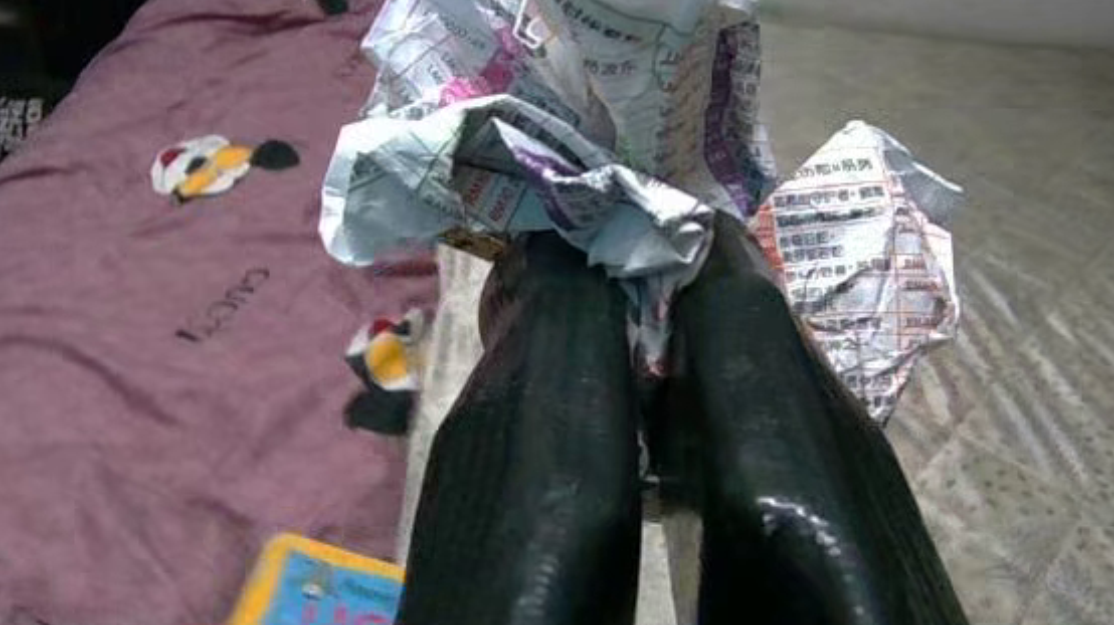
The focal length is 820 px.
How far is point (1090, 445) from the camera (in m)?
0.644
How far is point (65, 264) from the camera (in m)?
0.659
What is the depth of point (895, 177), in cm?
11.7
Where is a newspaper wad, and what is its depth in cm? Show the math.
Pixel: (855, 240)
Endpoints: (794, 175), (950, 338)
Size in the image = √((950 − 794)² + (338 − 175)²) = 226 px
True size ≈ 3.0 cm
Depth = focal length × true size / size in the image = 820 × 3.0 / 226 = 10.9 cm
